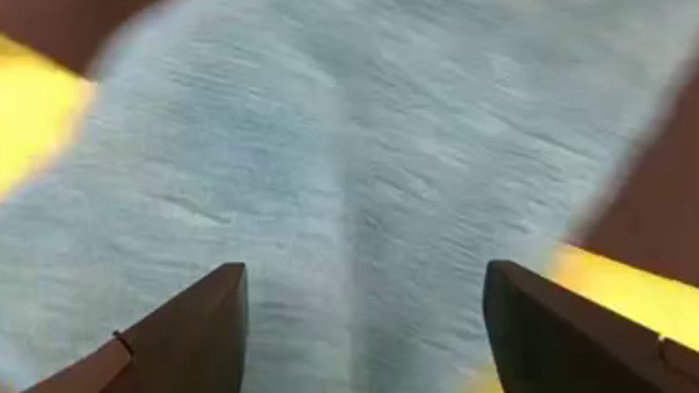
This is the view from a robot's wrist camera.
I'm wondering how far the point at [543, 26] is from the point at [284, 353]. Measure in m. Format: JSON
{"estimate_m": 0.142}

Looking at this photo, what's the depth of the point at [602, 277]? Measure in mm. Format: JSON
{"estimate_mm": 166}

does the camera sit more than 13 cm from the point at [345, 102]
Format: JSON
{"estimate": true}

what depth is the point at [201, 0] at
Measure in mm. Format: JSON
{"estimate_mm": 190}

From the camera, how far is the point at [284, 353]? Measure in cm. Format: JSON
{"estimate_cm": 14.3}

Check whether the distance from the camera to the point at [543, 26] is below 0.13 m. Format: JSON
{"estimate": false}

